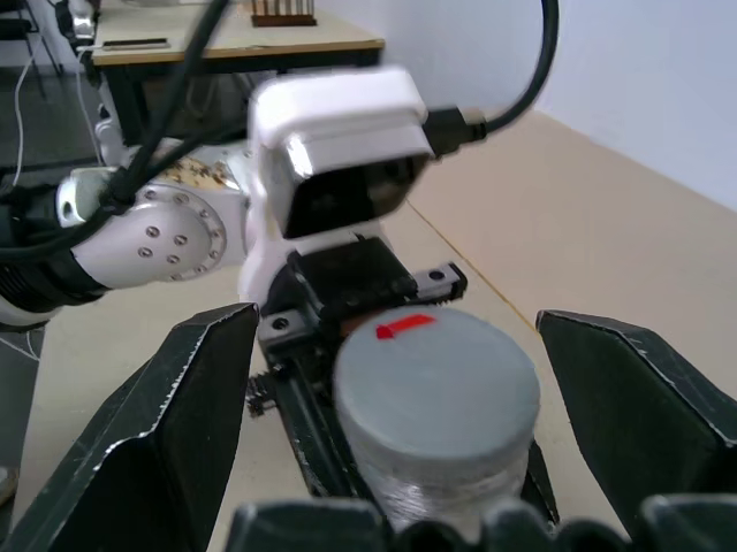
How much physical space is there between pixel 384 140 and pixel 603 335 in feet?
0.216

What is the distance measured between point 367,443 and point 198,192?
156mm

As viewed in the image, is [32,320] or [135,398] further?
[32,320]

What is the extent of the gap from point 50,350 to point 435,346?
36.4cm

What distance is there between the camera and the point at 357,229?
15.7cm

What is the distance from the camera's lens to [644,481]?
0.070 m

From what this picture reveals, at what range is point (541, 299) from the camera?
425 millimetres

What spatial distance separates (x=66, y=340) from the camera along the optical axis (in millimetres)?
367

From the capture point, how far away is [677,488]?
6.4cm

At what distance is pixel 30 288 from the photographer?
21.8cm

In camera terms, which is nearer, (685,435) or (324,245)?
(685,435)

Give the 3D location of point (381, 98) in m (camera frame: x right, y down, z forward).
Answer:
(0.005, -0.044, 0.113)

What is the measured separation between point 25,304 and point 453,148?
0.715ft

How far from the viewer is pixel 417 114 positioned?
0.117 m

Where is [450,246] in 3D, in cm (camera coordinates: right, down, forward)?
(9.4, -3.0, 49.0)

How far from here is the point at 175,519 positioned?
0.063m

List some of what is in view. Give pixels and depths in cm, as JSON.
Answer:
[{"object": "lid", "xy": [435, 380], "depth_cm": 10.3}]
